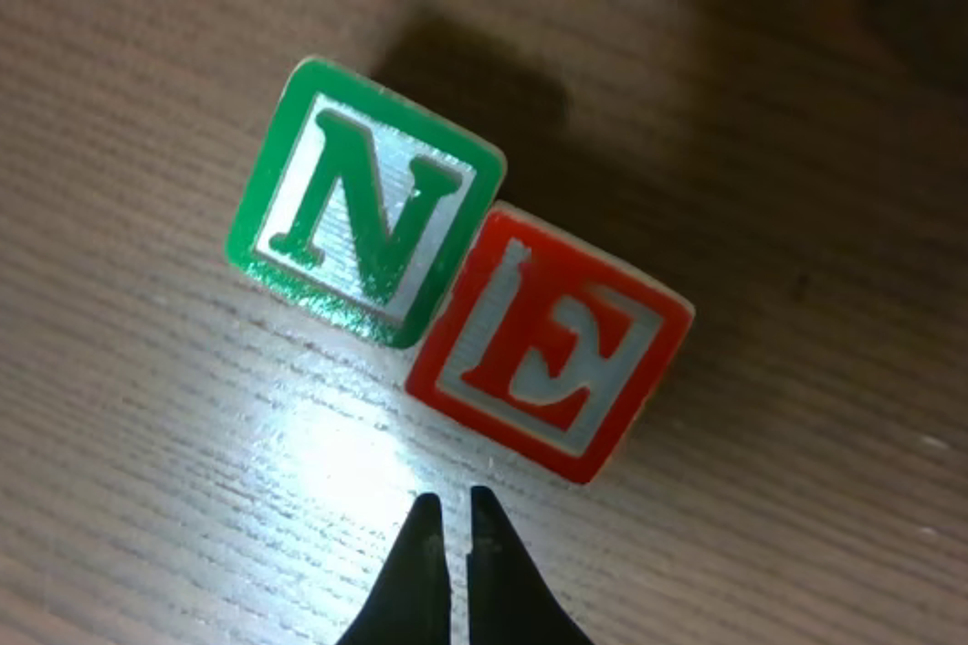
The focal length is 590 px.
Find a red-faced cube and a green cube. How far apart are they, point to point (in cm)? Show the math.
Red-faced cube: at (556, 337), depth ≈ 7.8 cm
Green cube: at (377, 176), depth ≈ 7.6 cm
Difference across the image ≈ 3.1 cm
Depth difference = 7.8 − 7.6 = 0.2 cm
Total distance = √(difference across the image² + depth difference²) = √(3.1² + 0.2²) = 3.1 cm
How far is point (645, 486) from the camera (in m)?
0.113
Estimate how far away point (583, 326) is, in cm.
7.7
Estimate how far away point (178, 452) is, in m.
0.122
